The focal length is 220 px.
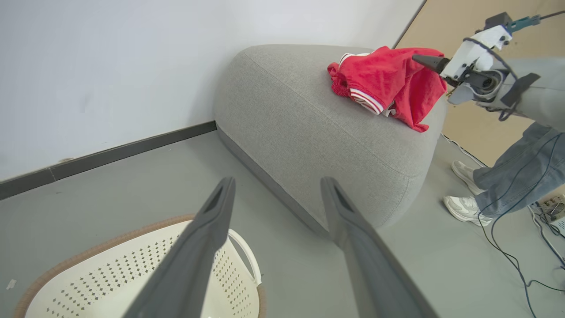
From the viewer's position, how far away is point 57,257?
38.0 centimetres

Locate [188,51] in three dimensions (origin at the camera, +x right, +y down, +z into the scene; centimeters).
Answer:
(-21.9, -24.7, 49.8)

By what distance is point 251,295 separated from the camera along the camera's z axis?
35.5cm

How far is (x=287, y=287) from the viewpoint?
489mm

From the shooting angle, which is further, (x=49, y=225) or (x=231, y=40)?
(x=231, y=40)

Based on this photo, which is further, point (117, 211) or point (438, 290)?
point (438, 290)

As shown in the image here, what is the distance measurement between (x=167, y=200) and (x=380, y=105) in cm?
53.6

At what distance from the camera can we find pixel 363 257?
66mm

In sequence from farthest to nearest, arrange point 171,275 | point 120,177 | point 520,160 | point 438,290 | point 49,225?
point 520,160 → point 438,290 → point 120,177 → point 49,225 → point 171,275

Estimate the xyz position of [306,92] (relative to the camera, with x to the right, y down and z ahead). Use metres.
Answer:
(0.054, -0.136, 0.468)

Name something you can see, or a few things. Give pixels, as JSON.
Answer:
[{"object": "power strip", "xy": [554, 205]}]

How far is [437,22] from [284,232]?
153.3 cm

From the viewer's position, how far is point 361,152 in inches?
16.49

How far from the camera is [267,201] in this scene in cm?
64.6

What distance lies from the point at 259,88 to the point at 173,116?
0.925 ft

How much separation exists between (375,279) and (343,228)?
0.020 metres

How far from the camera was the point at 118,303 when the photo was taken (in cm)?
36.9

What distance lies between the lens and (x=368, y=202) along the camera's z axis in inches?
16.95
